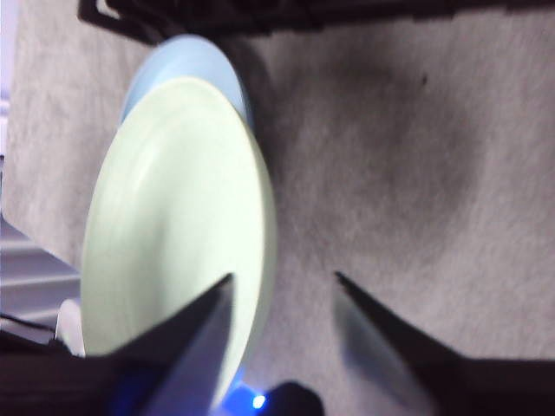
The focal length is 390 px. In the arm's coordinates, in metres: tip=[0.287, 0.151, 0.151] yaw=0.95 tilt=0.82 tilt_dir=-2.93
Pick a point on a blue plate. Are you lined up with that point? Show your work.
Blue plate: pixel (189, 55)
Spot straight below the gripper: (425, 276)
Error right in the image ≈ -0.199 m
Error up in the image ≈ 0.199 m
Image right, in the arm's axes = (cos(yaw), sin(yaw)) = (cos(0.95), sin(0.95)) = (0.582, 0.813)
Image up, in the arm's axes = (-sin(yaw), cos(yaw)) = (-0.813, 0.582)
Move = error right × image right + error up × image up = -0.199 × (0.582, 0.813) + 0.199 × (-0.813, 0.582) = (-0.278, -0.046) m
Target = tip + move = (0.287, 0.151) + (-0.278, -0.046) = (0.009, 0.105) m
Length of the move = √((-0.278)² + (-0.046)²) = 0.282 m
Lined up (within 0.02 m)? 0.282 ≥ 0.02, so no
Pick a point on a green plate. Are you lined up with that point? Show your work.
Green plate: pixel (182, 214)
Spot straight below the gripper: (425, 276)
Error right in the image ≈ -0.139 m
Error up in the image ≈ 0.040 m
Image right, in the arm's axes = (cos(yaw), sin(yaw)) = (cos(0.95), sin(0.95)) = (0.582, 0.813)
Image up, in the arm's axes = (-sin(yaw), cos(yaw)) = (-0.813, 0.582)
Move = error right × image right + error up × image up = -0.139 × (0.582, 0.813) + 0.040 × (-0.813, 0.582) = (-0.113, -0.090) m
Target = tip + move = (0.287, 0.151) + (-0.113, -0.090) = (0.174, 0.061) m
Length of the move = √((-0.113)² + (-0.090)²) = 0.144 m
Lined up (within 0.02 m)? 0.144 ≥ 0.02, so no
